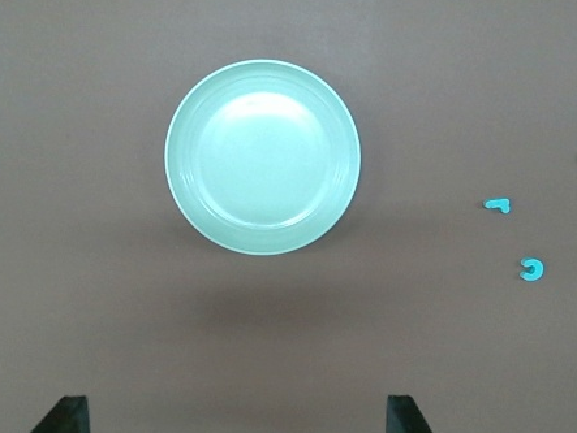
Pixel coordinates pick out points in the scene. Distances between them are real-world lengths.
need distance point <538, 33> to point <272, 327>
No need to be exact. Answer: 16 in
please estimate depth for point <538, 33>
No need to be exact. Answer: 20 in
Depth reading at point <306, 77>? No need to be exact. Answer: 20 in
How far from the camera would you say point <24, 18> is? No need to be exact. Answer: 20 in
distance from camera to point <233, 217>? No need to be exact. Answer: 21 in
